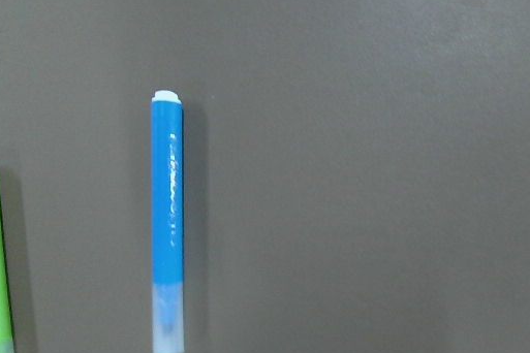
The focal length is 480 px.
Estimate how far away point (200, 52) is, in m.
0.250
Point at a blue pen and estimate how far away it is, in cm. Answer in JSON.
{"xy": [165, 104], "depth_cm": 23.6}
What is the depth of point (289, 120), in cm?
24.3
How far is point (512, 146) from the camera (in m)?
0.232
